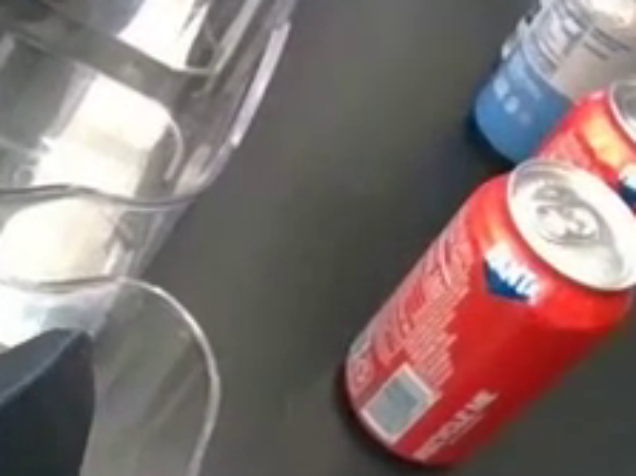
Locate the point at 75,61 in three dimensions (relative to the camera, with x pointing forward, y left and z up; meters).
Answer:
(0.421, 0.110, 0.081)

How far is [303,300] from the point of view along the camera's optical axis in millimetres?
391

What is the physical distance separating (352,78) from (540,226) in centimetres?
23.1

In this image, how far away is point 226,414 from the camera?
1.128 ft

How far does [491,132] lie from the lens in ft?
1.644

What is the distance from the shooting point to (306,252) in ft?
1.337

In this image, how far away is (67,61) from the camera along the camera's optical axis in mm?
419

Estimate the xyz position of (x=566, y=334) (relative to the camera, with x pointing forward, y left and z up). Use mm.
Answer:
(289, -78, -30)

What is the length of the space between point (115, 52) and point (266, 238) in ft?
0.386

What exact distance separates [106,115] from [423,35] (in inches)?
8.69

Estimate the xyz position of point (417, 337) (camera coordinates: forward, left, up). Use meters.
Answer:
(0.324, -0.035, -0.035)

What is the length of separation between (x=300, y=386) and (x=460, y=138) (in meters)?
0.198

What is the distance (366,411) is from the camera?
354 millimetres

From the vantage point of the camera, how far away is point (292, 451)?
0.345 meters

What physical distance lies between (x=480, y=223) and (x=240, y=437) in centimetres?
12.0

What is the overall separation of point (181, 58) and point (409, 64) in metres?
0.141

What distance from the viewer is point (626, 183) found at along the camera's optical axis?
351 mm

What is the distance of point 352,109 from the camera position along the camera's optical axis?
481mm
